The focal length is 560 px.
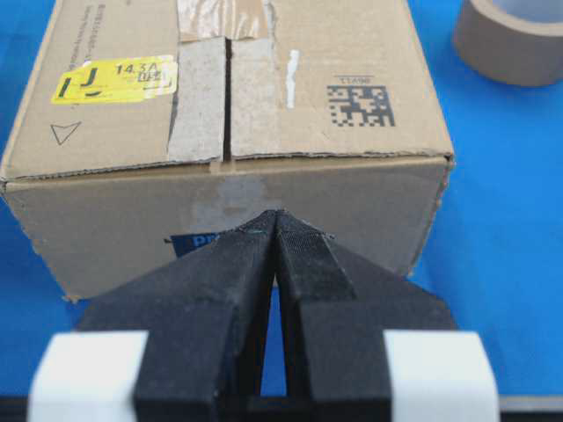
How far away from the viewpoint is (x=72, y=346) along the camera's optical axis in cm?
6.7

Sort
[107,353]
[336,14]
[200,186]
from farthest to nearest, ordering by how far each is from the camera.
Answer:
[336,14] > [200,186] > [107,353]

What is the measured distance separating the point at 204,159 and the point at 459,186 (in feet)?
0.677

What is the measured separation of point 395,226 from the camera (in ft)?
0.928

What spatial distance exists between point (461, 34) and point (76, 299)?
14.06 inches

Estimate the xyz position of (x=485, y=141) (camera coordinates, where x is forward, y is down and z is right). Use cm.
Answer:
(40.6, -4.7, 15.5)

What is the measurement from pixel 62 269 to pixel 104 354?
0.813ft

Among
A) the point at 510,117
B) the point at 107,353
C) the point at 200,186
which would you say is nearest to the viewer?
the point at 107,353

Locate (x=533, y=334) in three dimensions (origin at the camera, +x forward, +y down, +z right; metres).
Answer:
(0.310, 0.071, 0.146)

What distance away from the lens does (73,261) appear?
291 mm

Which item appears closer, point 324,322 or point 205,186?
point 324,322

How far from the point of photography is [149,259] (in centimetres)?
29.2

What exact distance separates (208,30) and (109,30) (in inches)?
2.13

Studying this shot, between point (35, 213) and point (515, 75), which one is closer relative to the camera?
point (35, 213)

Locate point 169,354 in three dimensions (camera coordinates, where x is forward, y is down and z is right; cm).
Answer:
(6.5, 1.7, -1.2)

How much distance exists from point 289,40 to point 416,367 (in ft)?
0.849

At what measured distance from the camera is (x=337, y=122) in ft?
0.839

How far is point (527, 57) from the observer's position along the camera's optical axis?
0.421 metres

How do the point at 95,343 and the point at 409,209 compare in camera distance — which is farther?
the point at 409,209

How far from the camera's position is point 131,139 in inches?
9.86

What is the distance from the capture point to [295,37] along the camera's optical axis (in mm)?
300

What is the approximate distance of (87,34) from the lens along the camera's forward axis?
0.990ft
